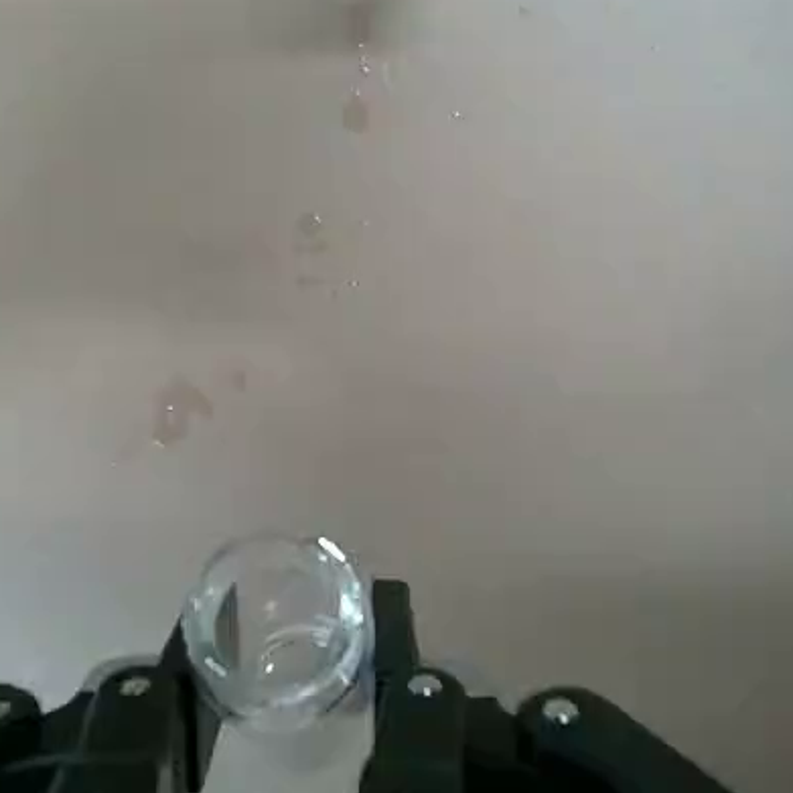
Question: What's the grasp width for the vial @ column 276, row 623? Use a full sentence.
Answer: In reality, the vial @ column 276, row 623 is 0.030 meters wide.

Question: What depth would a depth sensor at the camera report for the vial @ column 276, row 623? Use a full sentence.
Answer: The picture puts the vial @ column 276, row 623 at a depth of 0.135 meters.

